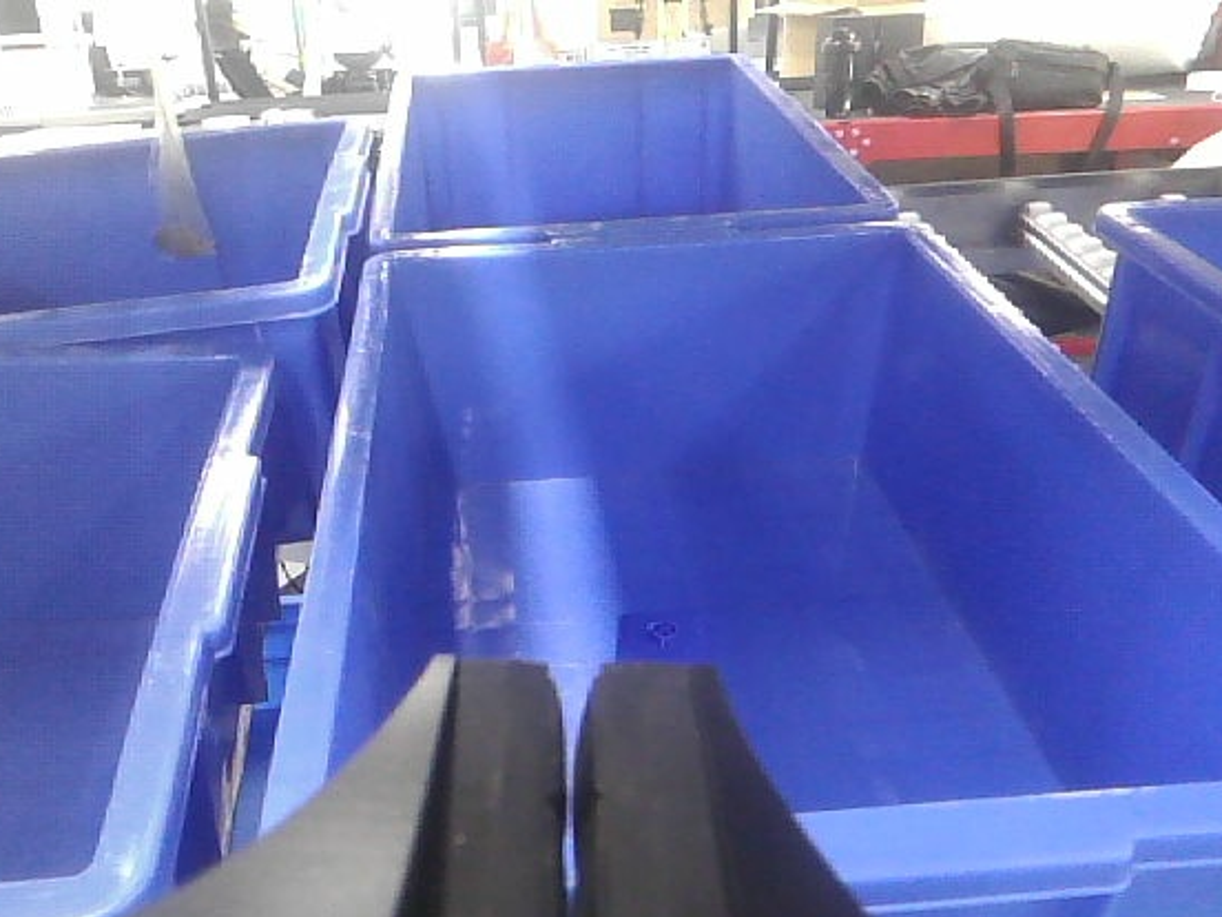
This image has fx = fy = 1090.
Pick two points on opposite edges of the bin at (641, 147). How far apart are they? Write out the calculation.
True size ~ 34.4 cm
Endpoints: (381, 163), (828, 137)
Size in the image = sqrt((828 - 381)**2 + (163 - 137)**2) = 448 px
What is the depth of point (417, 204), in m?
0.953
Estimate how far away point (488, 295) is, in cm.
68.9
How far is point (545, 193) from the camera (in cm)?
113.0
